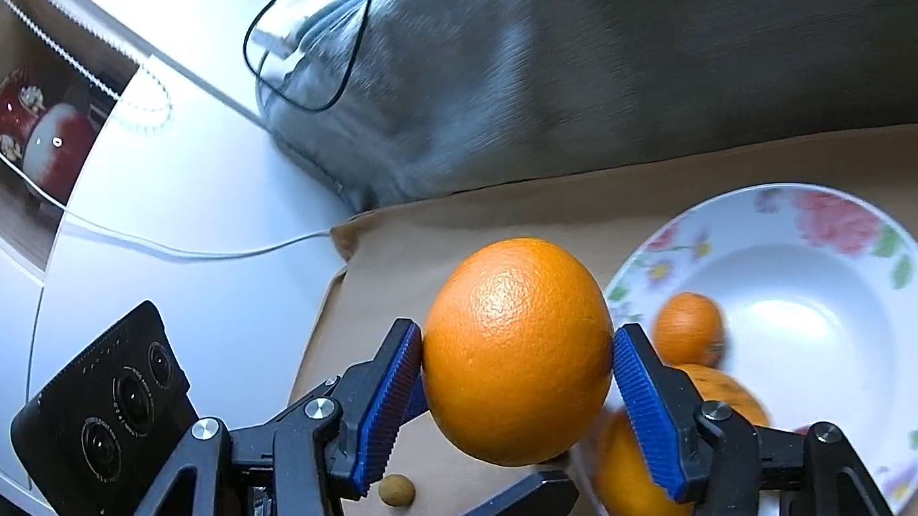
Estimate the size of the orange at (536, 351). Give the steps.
Physical span ≈ 5.6 cm
Endpoints: (422, 351), (611, 351)
Span in the image = 611 - 422 = 189 px
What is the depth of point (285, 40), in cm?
28.0
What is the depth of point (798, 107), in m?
0.155
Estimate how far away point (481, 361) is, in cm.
10.5
